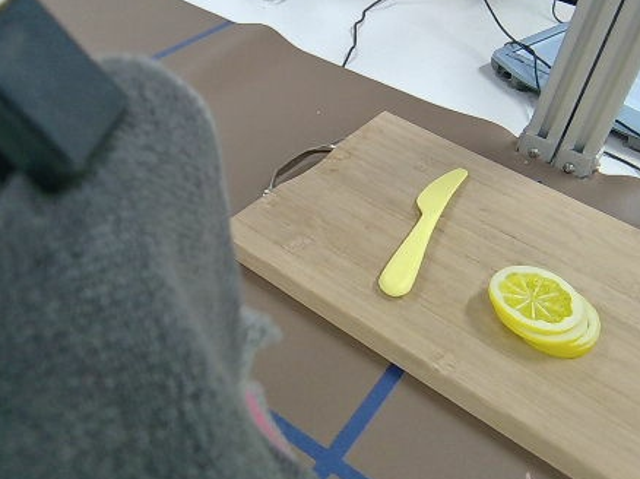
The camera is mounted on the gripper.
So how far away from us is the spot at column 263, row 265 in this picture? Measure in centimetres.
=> around 47.2 cm
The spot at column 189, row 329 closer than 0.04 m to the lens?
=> nope
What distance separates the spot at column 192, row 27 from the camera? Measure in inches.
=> around 29.8 in
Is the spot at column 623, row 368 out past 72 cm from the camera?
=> nope
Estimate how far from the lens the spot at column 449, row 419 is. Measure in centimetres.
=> around 41.2 cm
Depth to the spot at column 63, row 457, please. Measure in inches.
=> around 3.4 in
